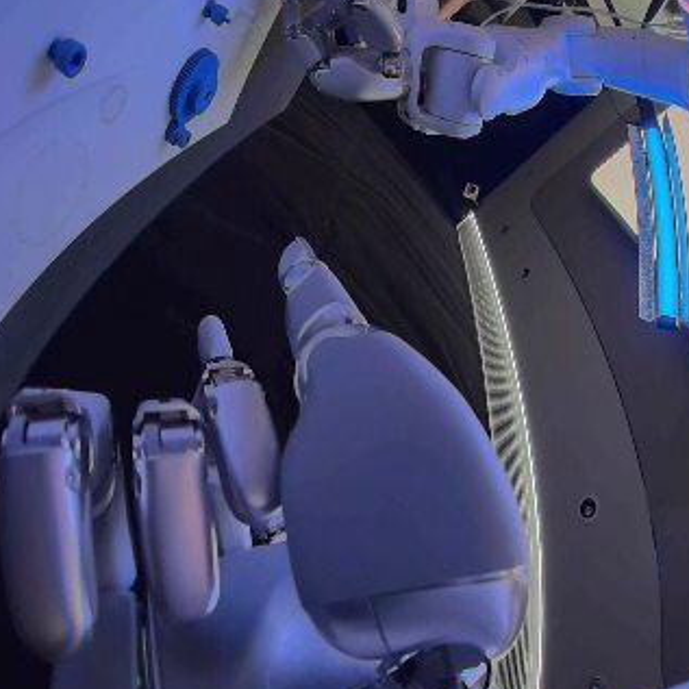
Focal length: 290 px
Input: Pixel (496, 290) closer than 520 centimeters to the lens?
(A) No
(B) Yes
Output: B
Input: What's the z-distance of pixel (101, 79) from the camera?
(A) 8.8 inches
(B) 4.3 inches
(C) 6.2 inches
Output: B
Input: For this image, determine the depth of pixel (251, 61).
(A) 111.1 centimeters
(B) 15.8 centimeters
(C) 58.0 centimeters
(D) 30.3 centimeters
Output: D
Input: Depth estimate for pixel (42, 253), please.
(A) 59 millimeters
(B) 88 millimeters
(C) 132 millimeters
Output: C
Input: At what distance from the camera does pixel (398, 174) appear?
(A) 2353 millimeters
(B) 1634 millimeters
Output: A
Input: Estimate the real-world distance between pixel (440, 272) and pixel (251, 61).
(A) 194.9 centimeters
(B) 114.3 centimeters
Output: A
